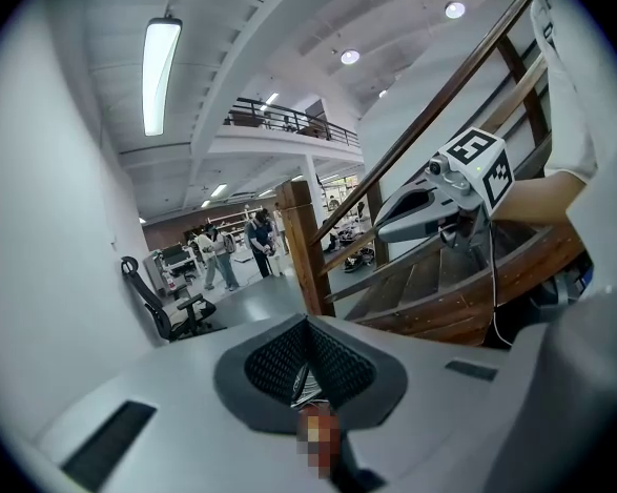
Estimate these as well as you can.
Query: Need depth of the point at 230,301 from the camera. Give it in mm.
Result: 2367 millimeters.
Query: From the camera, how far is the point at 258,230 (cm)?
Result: It's 297.3 centimeters away.
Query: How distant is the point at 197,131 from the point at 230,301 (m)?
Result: About 2.569 meters, straight-line.
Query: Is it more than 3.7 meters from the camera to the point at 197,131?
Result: No
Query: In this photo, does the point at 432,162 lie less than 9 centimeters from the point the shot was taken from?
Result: No
